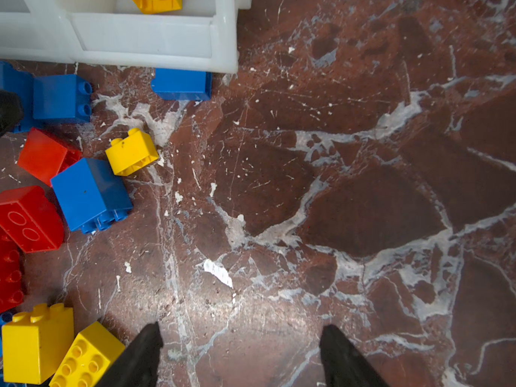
Measuring the gap starting at the blue brick seen at (92, 194) and ending at the gripper, which direction would the ruler point, from the camera's view, left or right?
a) left b) right
Answer: b
In an unaltered print of this photo, which half, right or left, should you tell a friend to check for the adjacent small yellow plastic brick seen at (97, 347)?
a) left b) right
Answer: a
A gripper heading camera-left to come level with the blue brick seen at (92, 194) halts here. Which error is this, overshot or stopped short?
a) stopped short b) overshot
Answer: a
Relative to the adjacent small yellow plastic brick seen at (97, 347), is the camera's pointing error a rightward one?
a) yes b) no
Answer: a
